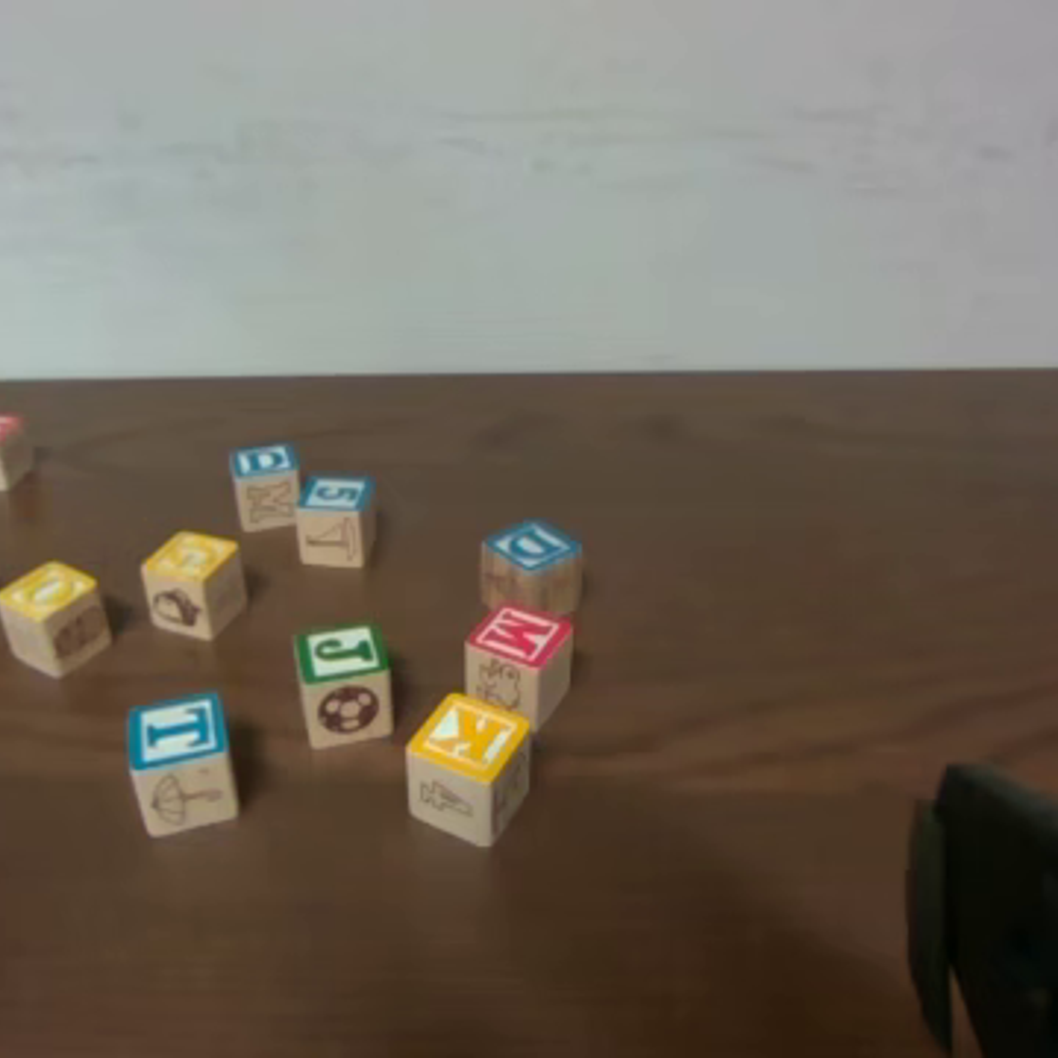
estimated width of the yellow block @ (471,736):
29 mm.
the yellow block @ (471,736) depth:
298 mm.
